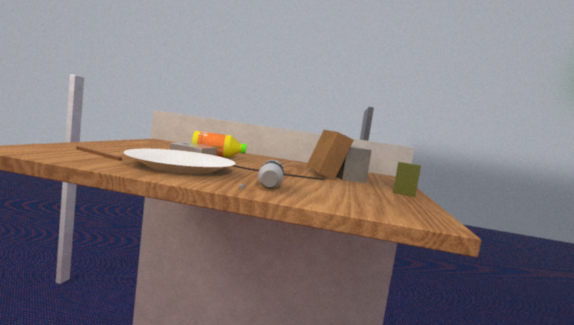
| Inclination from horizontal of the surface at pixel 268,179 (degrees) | 90 |
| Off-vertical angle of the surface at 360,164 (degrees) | 0 |
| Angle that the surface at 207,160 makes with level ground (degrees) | 23 |
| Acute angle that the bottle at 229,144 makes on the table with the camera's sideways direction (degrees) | 3 |
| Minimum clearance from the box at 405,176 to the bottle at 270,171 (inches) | 11.0 |
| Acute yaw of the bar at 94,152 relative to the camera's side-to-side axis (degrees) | 30 |
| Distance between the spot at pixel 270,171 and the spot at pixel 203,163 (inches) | 10.4 |
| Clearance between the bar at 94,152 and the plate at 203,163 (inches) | 0.7 |
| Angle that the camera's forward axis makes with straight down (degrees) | 84 |
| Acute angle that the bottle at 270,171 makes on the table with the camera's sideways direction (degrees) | 89 |
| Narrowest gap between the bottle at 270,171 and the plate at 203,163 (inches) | 2.5 |
